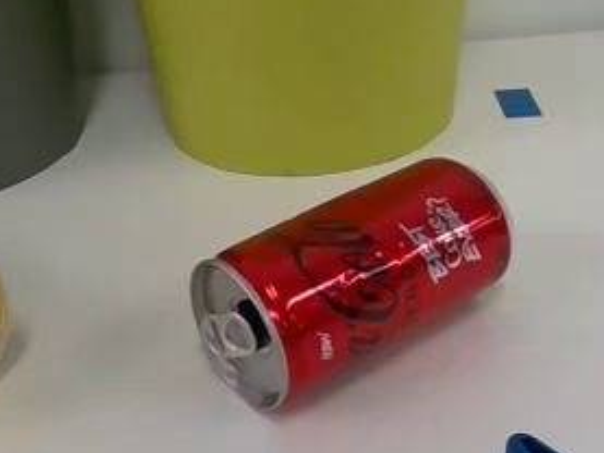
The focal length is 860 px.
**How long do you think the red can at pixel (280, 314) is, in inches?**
approximately 4.4 in

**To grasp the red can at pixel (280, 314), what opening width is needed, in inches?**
approximately 1.9 in

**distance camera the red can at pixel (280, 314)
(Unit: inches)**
approximately 10.0 in

